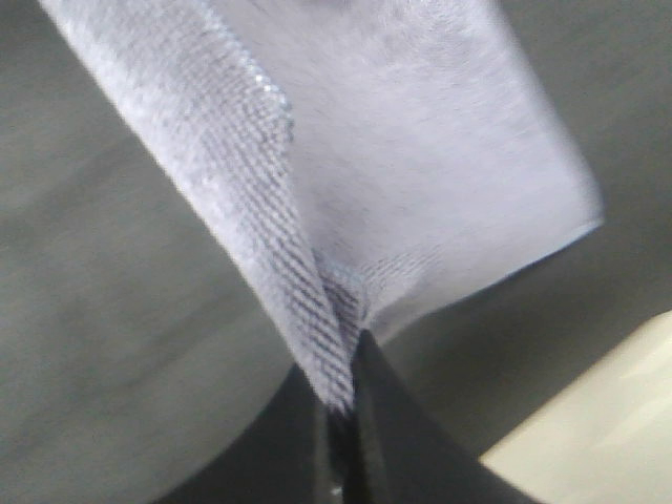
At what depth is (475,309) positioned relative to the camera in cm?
28.0

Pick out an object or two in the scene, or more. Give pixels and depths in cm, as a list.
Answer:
- towel [399, 158]: 28.2 cm

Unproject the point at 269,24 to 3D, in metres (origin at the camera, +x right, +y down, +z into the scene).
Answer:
(-0.036, -0.113, 0.285)

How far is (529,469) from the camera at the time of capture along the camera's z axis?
27.3 cm

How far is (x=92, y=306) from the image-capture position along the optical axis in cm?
27.2

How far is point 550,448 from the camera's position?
0.901 feet

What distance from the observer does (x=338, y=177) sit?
27.9 cm

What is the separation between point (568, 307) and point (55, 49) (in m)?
0.304

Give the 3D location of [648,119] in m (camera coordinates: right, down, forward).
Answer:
(0.170, -0.063, 0.289)

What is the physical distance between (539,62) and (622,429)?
0.200 m

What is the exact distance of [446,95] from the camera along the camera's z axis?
0.287 m

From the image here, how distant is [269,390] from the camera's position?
0.272 m

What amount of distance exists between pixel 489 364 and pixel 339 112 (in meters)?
0.155

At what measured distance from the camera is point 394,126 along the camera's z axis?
0.284 m

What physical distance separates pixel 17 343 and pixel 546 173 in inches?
11.39
